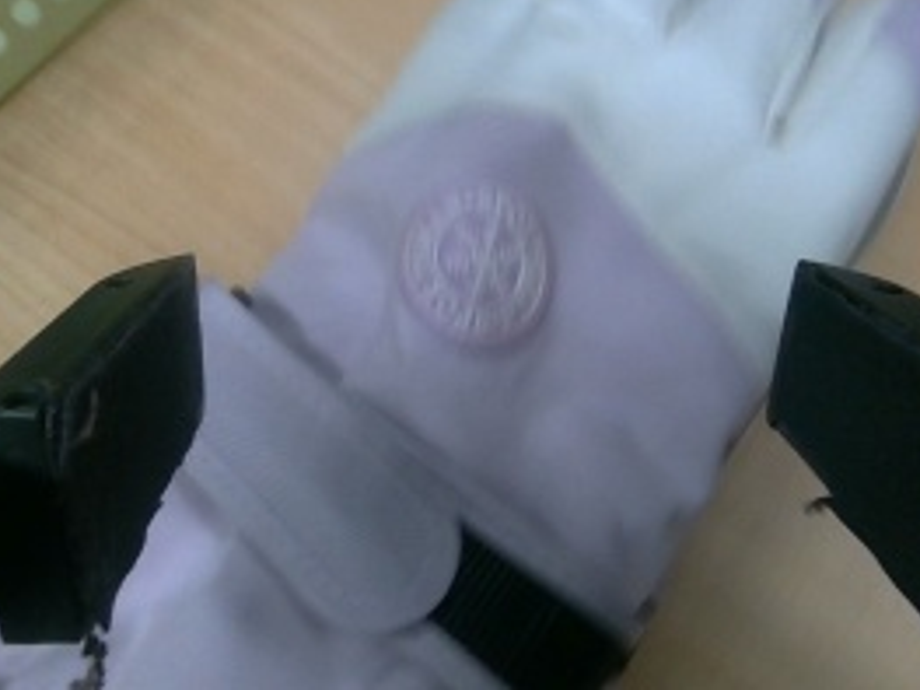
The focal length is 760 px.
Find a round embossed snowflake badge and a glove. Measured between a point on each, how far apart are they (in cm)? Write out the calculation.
Round embossed snowflake badge: pixel (477, 260), depth ≈ 13.4 cm
Glove: pixel (491, 359), depth ≈ 13.2 cm
Offset across the image ≈ 1.7 cm
Depth offset = 13.4 − 13.2 = 0.2 cm
Total distance = √(offset across the image² + depth offset²) = √(1.7² + 0.2²) = 1.7 cm
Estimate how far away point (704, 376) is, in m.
0.13
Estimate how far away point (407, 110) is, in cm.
15.8
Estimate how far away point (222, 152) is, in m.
0.25
